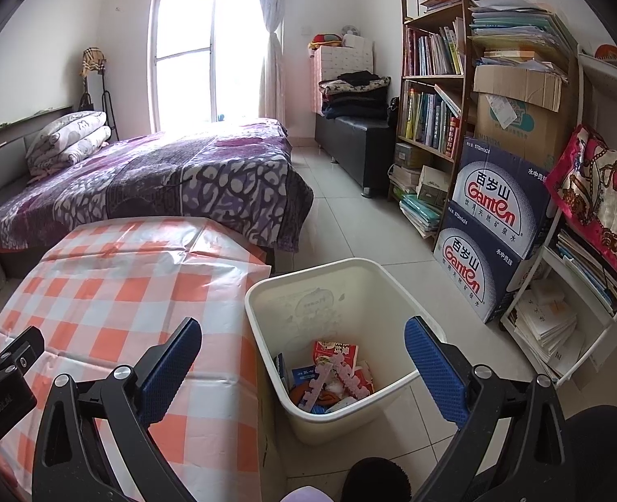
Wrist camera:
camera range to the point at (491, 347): 533 millimeters.
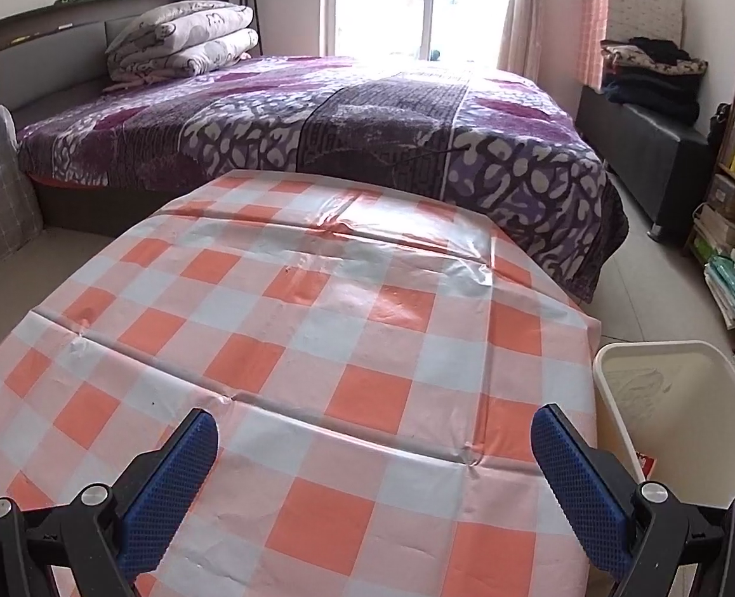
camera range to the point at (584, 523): 70 millimeters.
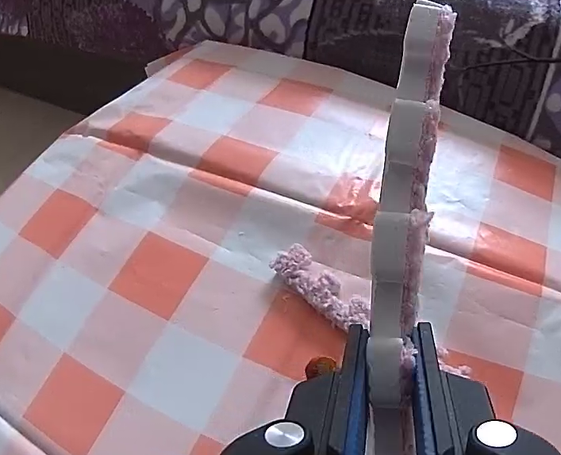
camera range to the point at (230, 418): 276 millimeters.
